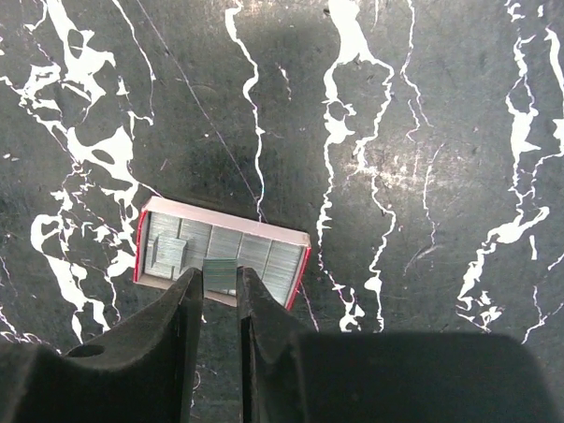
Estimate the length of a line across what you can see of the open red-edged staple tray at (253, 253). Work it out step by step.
Physical size ~ 7.0 cm
Edges: (137, 237), (300, 276)
Size in pixels = sqrt((300 - 137)**2 + (276 - 237)**2) = 168 px
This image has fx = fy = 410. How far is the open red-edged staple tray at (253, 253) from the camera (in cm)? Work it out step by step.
Distance from the camera = focal length * physical size / size in pixels = 410 * 7.0 / 168 = 17.1 cm
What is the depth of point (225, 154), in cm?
16.0
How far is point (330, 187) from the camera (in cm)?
16.1
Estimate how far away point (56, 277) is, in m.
0.195
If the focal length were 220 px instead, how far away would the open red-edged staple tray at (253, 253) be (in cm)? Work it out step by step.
Distance from the camera = focal length * physical size / size in pixels = 220 * 7.0 / 168 = 9.2 cm
